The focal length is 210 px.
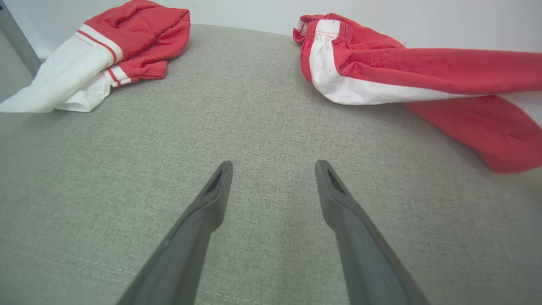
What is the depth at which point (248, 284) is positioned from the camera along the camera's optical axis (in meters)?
0.13

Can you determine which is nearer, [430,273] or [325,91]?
[430,273]

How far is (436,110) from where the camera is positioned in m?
0.20

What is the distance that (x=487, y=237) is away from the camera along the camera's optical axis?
15.4 centimetres

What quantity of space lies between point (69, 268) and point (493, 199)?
1.114 ft

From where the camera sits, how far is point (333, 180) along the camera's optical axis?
0.303 ft

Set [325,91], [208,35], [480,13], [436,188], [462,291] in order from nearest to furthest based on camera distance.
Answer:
[462,291] < [436,188] < [325,91] < [208,35] < [480,13]

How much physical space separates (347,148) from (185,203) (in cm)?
14.9

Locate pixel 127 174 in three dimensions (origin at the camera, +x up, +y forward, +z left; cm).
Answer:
(-1.0, 16.9, 12.0)

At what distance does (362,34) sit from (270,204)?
10.70 inches

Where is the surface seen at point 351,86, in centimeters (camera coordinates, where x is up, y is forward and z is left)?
(7.6, 20.6, -8.0)

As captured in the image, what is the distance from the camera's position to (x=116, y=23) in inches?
10.01

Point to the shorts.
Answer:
(424, 67)

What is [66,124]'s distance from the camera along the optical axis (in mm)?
194

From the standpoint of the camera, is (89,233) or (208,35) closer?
(89,233)

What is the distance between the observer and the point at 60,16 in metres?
0.60

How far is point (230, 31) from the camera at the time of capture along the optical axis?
1.266 feet

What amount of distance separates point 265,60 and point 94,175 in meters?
0.24
